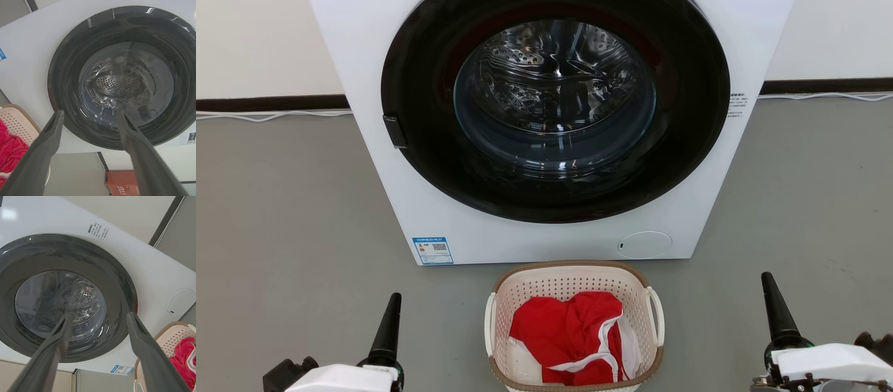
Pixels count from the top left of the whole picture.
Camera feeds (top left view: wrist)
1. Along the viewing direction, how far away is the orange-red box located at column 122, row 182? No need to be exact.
Somewhere near 150 cm.
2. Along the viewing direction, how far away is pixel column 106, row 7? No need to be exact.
Somewhere near 31 cm.
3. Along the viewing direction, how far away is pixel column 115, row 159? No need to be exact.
Somewhere near 149 cm.
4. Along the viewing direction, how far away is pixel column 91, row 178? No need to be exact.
Somewhere near 121 cm.
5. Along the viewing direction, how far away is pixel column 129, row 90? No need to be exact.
Somewhere near 47 cm.
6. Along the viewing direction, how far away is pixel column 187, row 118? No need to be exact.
Somewhere near 43 cm.
